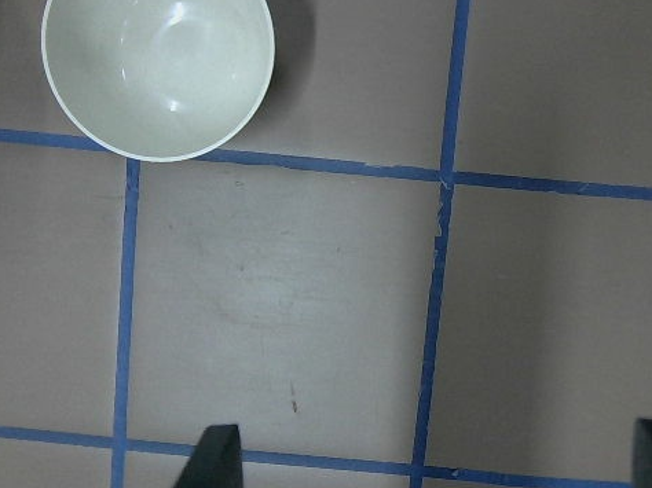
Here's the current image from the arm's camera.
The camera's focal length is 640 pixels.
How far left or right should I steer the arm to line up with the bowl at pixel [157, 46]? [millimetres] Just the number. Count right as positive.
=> -185
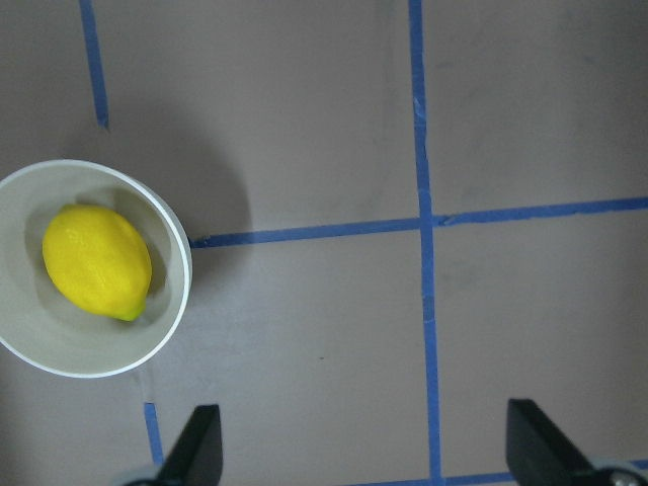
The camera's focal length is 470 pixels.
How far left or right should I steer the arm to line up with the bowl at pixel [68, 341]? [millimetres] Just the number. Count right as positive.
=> -207
